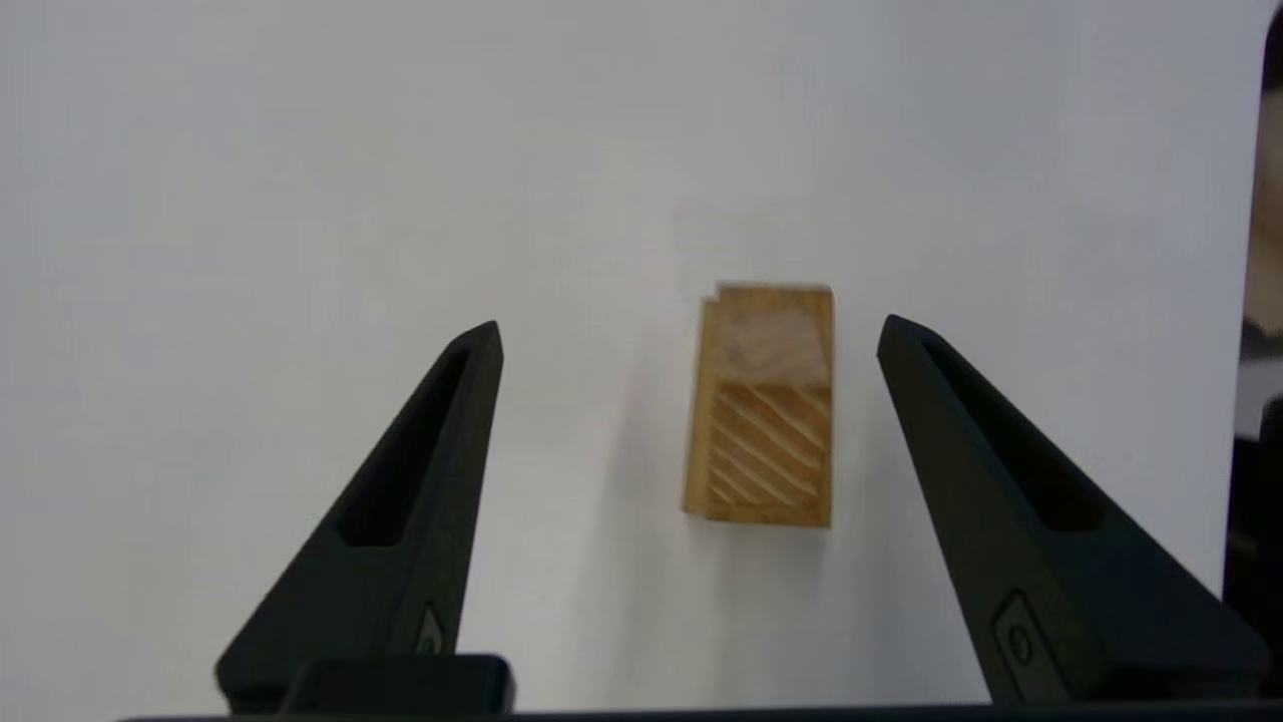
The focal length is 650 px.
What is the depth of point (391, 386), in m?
0.210
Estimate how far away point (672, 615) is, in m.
0.187
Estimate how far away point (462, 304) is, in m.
0.214
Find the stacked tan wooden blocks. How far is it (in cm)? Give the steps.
Position in the image: (767, 404)
Edges: (756, 523), (770, 285)
Size in the image = sqrt((770 - 756)^2 + (523 - 285)^2) = 238 px
Actual size: about 6.0 cm
Depth = focal length * actual size / size in the image = 650 * 6.0 / 238 = 16.4 cm
